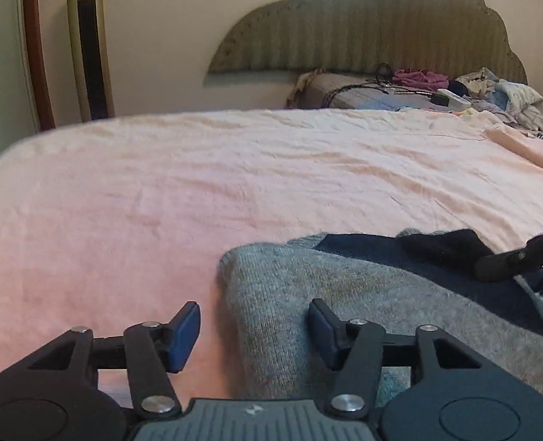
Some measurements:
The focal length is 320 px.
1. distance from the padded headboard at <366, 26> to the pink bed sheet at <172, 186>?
Approximately 51.6 inches
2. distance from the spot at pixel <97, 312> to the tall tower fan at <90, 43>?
Approximately 42.4 inches
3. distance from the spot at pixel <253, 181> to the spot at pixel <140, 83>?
Approximately 42.7 inches
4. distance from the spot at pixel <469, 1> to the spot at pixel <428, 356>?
Approximately 75.9 inches
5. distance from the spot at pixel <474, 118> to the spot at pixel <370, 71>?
Approximately 32.0 inches
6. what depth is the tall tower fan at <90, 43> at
Approximately 34.2 inches
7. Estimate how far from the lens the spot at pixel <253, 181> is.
Approximately 14.2 inches
